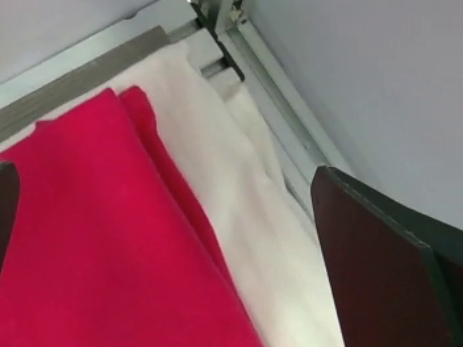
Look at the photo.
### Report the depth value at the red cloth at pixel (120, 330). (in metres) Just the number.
0.234

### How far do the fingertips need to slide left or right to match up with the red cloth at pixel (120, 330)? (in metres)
0.020 left

